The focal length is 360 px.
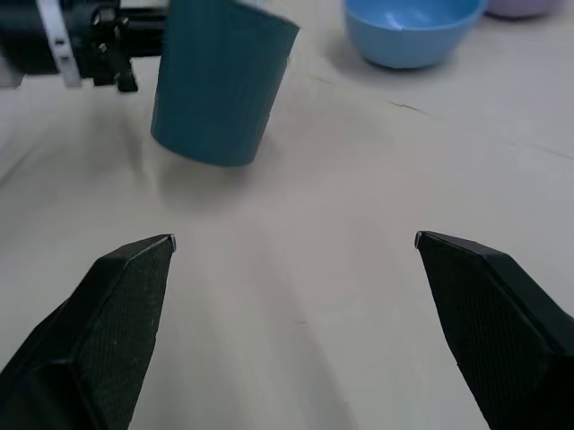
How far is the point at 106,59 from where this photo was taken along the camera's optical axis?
224mm

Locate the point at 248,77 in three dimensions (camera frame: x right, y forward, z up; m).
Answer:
(-0.019, 0.201, 0.078)

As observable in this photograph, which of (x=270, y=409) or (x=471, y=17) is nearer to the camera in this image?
(x=270, y=409)

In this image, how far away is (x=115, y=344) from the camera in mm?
66

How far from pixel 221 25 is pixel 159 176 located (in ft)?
0.47

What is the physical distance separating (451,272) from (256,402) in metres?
0.14

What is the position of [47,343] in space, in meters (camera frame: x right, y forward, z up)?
(-0.038, 0.057, -0.021)

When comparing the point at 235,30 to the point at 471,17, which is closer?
the point at 235,30

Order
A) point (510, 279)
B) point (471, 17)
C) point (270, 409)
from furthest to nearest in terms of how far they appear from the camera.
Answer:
point (471, 17), point (270, 409), point (510, 279)

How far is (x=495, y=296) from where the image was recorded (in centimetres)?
6.8

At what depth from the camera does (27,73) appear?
22.8 cm

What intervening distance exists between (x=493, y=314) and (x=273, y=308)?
154 mm

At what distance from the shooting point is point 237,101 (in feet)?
0.68

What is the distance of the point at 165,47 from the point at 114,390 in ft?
0.61

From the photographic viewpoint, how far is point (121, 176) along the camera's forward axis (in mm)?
289

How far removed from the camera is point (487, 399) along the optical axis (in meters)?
0.07

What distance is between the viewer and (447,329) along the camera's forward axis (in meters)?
0.09

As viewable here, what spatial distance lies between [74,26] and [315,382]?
248 millimetres

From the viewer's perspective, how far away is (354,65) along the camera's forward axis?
365 mm

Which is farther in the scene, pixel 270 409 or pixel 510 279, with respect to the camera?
pixel 270 409

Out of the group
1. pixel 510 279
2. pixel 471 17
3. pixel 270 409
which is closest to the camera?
pixel 510 279

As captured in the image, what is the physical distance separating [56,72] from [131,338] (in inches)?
9.02

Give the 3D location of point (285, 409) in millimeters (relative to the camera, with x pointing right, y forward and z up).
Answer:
(2, 176, -98)
